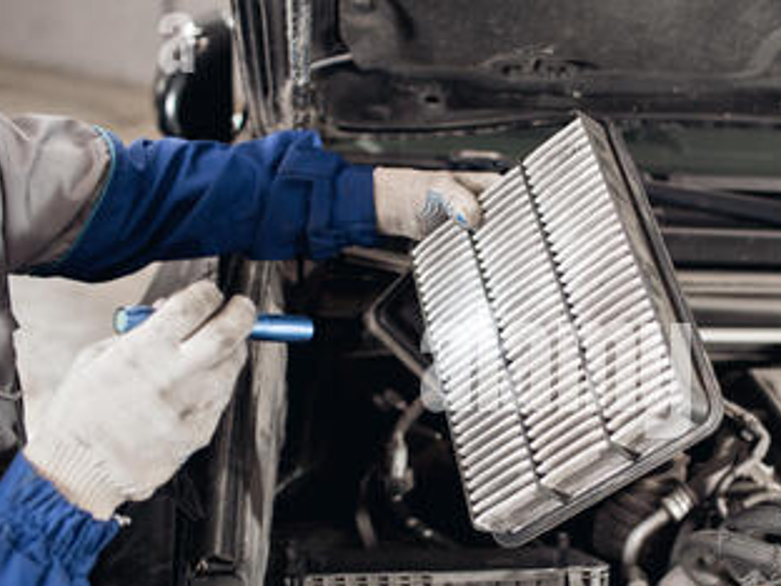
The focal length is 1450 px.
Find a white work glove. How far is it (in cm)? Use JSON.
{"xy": [143, 401], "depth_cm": 93.0}
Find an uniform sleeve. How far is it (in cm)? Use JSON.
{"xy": [221, 204], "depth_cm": 120.0}
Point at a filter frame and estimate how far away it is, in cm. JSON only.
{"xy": [664, 316], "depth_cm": 100.2}
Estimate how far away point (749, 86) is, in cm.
139.7
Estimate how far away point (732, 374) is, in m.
1.44
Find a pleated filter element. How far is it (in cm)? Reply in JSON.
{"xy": [559, 336], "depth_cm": 103.6}
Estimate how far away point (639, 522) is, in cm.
118.4
